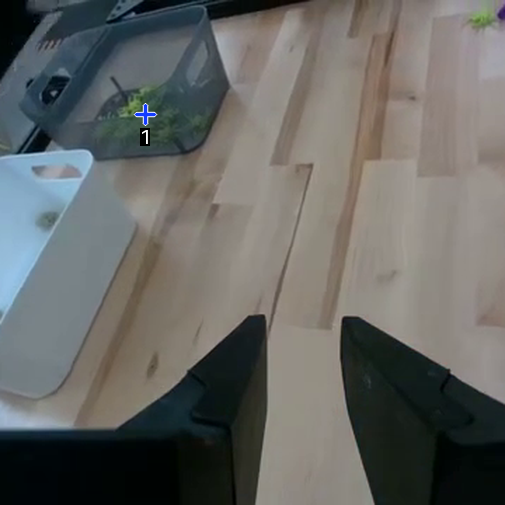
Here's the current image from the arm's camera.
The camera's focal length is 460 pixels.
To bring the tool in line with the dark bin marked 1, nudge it left.
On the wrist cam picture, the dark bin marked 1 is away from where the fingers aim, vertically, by 3.6 cm up.
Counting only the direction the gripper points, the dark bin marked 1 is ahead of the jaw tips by 35.5 cm.
